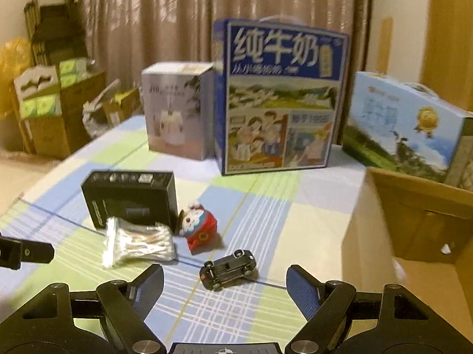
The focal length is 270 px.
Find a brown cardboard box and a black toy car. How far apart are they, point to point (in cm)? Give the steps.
Brown cardboard box: pixel (409, 219), depth ≈ 29.1 cm
Black toy car: pixel (216, 273), depth ≈ 30.3 cm
Difference across the image ≈ 25.5 cm
Depth difference = 30.3 - 29.1 = 1.2 cm
Distance = √(difference across the image² + depth difference²) = √(25.5² + 1.2²) = 25.5 cm
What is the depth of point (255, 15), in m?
1.162
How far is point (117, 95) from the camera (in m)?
1.108
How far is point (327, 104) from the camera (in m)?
0.446
